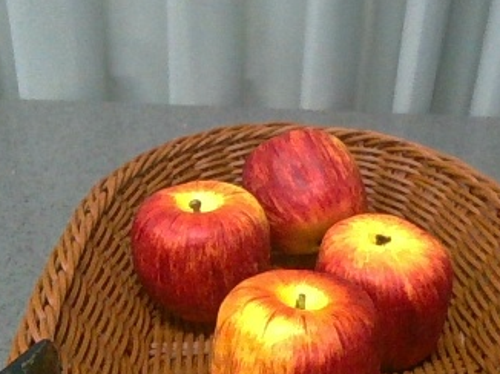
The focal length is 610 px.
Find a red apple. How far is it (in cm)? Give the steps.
Location: (200, 235)
Edges: (147, 293), (247, 193)
Size in pixels = sqrt((247 - 147)^2 + (293 - 193)^2) = 141 px
True size: about 7.1 cm
Distance from the camera = focal length * true size / size in pixels = 610 * 7.1 / 141 = 30.7 cm
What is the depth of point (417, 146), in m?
0.396
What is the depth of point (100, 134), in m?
0.582
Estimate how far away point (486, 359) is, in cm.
29.8
